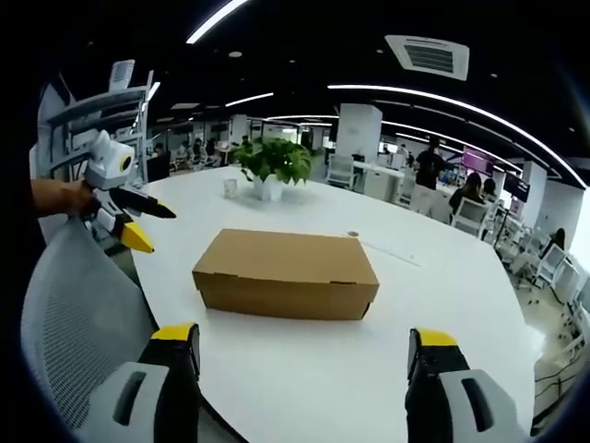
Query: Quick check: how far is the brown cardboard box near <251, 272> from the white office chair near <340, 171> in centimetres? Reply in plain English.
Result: Straight line: 336.1 cm.
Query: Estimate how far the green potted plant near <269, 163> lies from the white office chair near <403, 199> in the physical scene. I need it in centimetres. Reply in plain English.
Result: Around 276.2 cm, point to point.
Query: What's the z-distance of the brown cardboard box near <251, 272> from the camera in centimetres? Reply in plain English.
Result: Maybe 28.4 cm.
